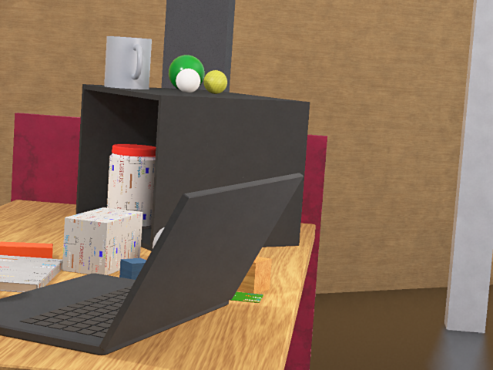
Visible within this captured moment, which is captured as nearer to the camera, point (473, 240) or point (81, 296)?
point (81, 296)

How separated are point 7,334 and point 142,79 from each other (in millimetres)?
845

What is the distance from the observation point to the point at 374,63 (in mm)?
4840

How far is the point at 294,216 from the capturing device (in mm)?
1930

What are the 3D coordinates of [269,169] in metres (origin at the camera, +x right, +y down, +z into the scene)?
(0.041, -0.027, 1.889)

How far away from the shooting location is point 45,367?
3.638 feet

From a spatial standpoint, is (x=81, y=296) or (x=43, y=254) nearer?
(x=81, y=296)

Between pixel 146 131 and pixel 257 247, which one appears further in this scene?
pixel 146 131

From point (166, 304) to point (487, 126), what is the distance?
3184 millimetres

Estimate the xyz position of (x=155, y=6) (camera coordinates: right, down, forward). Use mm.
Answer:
(-359, -701, 4304)

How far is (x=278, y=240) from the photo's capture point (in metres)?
1.918

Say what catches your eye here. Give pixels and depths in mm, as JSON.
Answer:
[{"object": "jar", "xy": [132, 179], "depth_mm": 1933}, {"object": "ball", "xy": [215, 82], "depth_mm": 1971}]

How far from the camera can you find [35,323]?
122.9 cm

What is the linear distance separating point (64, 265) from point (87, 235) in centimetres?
5.9

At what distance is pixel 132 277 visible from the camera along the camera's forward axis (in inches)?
59.49

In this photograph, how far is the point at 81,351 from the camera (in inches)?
46.16

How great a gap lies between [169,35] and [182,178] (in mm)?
1142

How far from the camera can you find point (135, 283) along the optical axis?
1.137 meters
